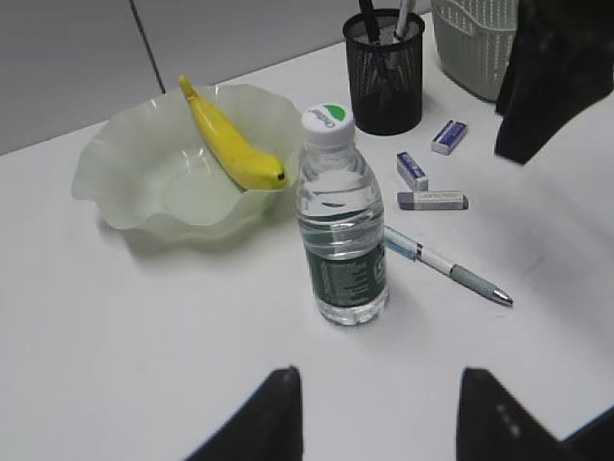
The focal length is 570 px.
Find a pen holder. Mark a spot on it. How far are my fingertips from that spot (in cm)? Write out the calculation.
Where the fingertips would meet: at (379, 423), depth ~ 12.0 cm
Pen holder: at (387, 76), depth ~ 55.8 cm
Ahead = object depth - fingertip depth = 55.8 - 12.0 = 43.8 cm
Right of the fingertips ~ 1.8 cm
Down from the fingertips ~ -21.1 cm
Straight-line distance = sqrt(ahead**2 + right**2 + down**2) = sqrt(43.8**2 + 1.8**2 + (-21.1)**2) = 48.7 cm
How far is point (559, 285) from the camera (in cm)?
44.8
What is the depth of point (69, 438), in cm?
38.9
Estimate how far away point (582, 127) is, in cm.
58.7
